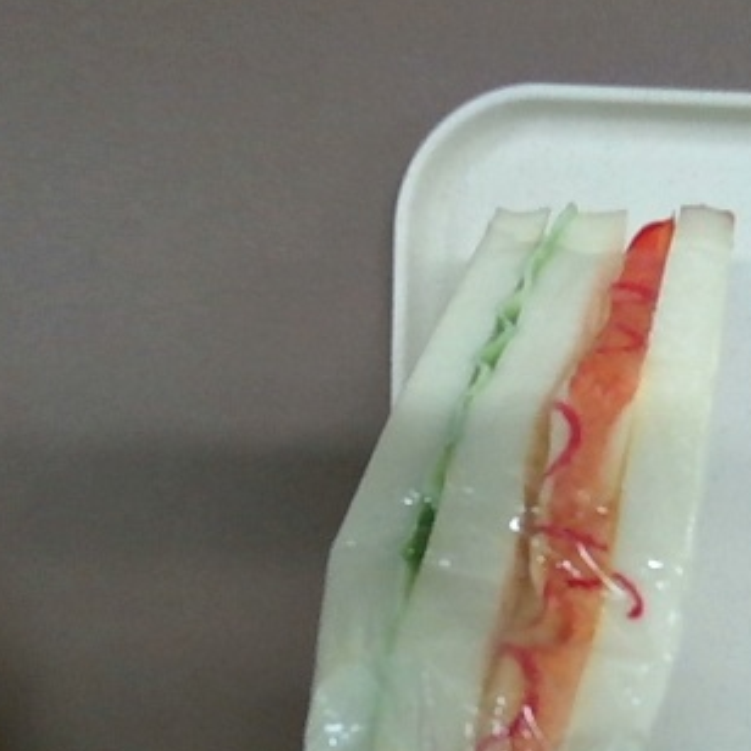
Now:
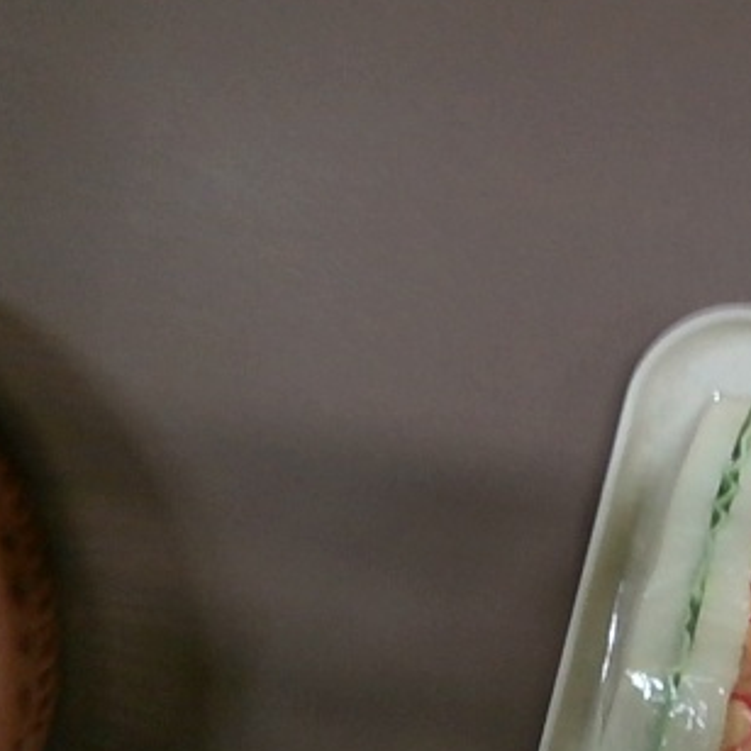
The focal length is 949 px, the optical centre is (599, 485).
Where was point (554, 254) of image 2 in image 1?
[272, 71]
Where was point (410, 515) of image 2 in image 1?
[167, 438]
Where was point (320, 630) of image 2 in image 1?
[88, 604]
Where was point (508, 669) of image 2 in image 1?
hidden
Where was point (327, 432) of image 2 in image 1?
[38, 356]
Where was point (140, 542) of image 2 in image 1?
out of view
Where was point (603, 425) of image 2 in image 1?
[378, 275]
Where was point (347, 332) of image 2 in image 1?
[32, 223]
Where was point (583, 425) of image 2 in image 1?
[355, 280]
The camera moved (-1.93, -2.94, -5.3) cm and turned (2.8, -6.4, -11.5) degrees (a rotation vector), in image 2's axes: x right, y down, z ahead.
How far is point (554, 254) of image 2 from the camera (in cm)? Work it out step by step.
Match in image 1: (272, 71)
Lens distortion: small
Corrected for the turn = (272, 71) rotated by (-2.8, 6.4, 11.5) degrees = (471, 91)
Disparity in y = 91 - 254 = -163 px
Pixels from centre = 91 - 485 = -394 px
Depth = (focal length * move down - pixels from centre * move ahead) / disparity = (949 * (-2.94) - (-394) * (-5.3)) / (-163) = (-2790.06 - 2088.2) / (-163) = -4878.26 / (-163) = 29.9 cm
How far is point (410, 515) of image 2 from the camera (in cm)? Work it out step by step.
Match in image 1: (167, 438)
Lens distortion: small
Corrected for the turn = (167, 438) rotated by (-2.8, 6.4, 11.5) degrees = (302, 414)
Disparity in x = 302 - 410 = -108 px
Pixels from centre = 302 - 599 = -297 px
Depth = (focal length * move right - pixels from centre * move ahead) / disparity = (949 * (-1.93) - (-297) * (-5.3)) / (-108) = (-1831.57 - 1574.1) / (-108) = -3405.67 / (-108) = 31.5 cm
